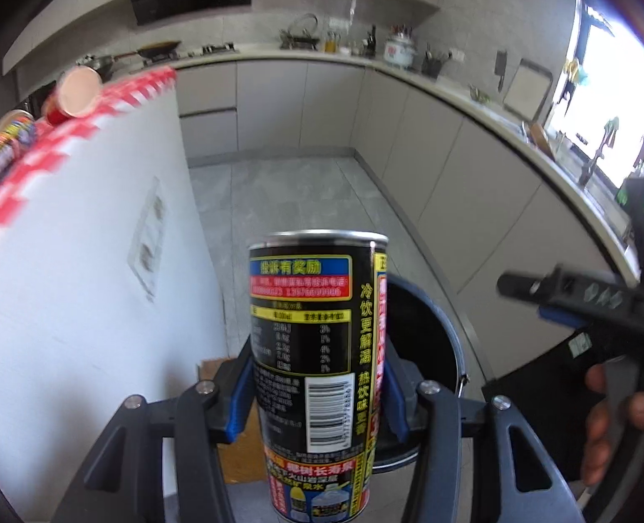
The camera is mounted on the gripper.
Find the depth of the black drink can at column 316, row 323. about 0.073 m
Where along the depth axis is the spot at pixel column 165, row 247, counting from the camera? about 0.376 m
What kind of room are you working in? You are in a kitchen with light grey cabinets and a grey tiled floor.
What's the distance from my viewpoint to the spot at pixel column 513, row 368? about 0.727 m
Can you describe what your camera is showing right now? A black can with colourful printing and a barcode is held up in front of a dark bin, with kitchen cabinets, counters and a bright window behind.
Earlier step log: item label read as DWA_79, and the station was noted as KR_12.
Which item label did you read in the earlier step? DWA_79
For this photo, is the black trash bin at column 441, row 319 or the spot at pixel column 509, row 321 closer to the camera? the black trash bin at column 441, row 319
